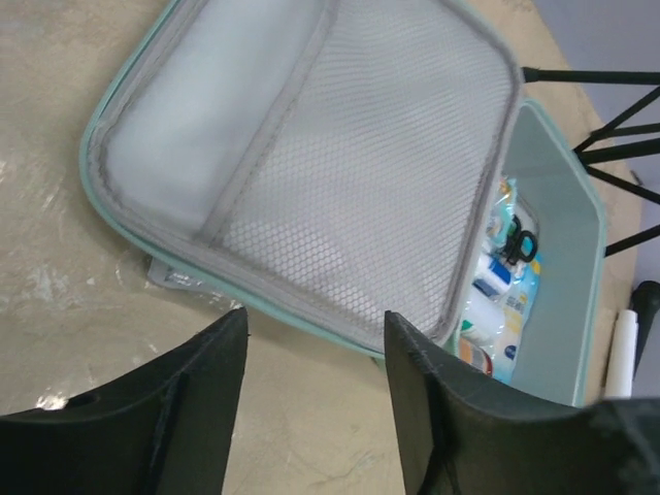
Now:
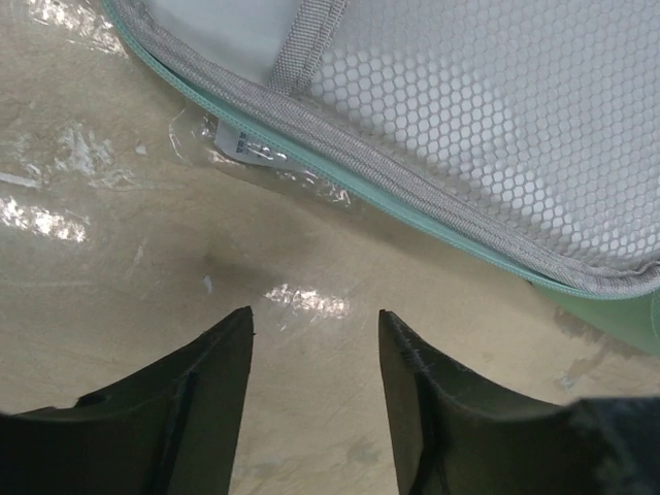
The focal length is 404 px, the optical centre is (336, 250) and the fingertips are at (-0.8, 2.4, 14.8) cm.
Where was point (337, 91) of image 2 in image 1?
[239, 244]
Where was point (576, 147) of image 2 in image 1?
[378, 272]
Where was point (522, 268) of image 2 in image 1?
[358, 346]
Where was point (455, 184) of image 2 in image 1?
[312, 296]
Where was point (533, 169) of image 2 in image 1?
[356, 285]
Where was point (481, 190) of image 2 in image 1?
[327, 299]
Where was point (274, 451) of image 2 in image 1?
out of view
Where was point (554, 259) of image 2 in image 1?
[375, 338]
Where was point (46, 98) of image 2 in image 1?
[24, 248]
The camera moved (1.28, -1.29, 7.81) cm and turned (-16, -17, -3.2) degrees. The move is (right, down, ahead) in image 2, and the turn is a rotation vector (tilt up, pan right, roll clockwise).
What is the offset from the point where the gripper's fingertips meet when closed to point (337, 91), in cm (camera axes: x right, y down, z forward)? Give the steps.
Same point in image 1: (239, 244)
Lens distortion: small
Corrected for the turn = (239, 244) rotated by (16, 17, 3.2) degrees = (364, 126)
Shift in y = 126 − 91 = 35 px
Pixels from centre = 126 − 250 = -124 px
Depth = (focal length × move down − pixels from centre × move ahead) / shift = (404 × (-1.29) − (-124) × 7.81) / 35 = (-521.16 − (-968.44)) / 35 = 447.28 / 35 = 12.8 cm
Right of the camera = (x − centre x) × depth / focal length = (337 − 336) × 12.8 / 404 = 0.0 cm
Down from the camera = (y − centre y) × depth / focal length = (91 − 250) × 12.8 / 404 = -5.0 cm
From the fingertips = (right, down, depth) − fingertips = (0.0, -5.0, 12.8) − (-0.8, 2.4, 14.8) = (0.8, -7.4, -2.0) cm
Would closing now pinch that exact spot? no
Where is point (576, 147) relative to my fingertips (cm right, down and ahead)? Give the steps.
Same point in image 1: (378, 272)
Lens distortion: too large to triangulate
Depth ≈ 12.9 cm
Right of the camera = (x − centre x) × depth / focal length = (576 − 336) × 12.9 / 404 = 7.7 cm
Down from the camera = (y − centre y) × depth / focal length = (147 − 250) × 12.9 / 404 = -3.3 cm
From the fingertips = (right, down, depth) − fingertips = (7.7, -3.3, 12.9) − (-0.8, 2.4, 14.8) = (8.5, -5.7, -1.9) cm
Would closing now pinch that exact spot? no
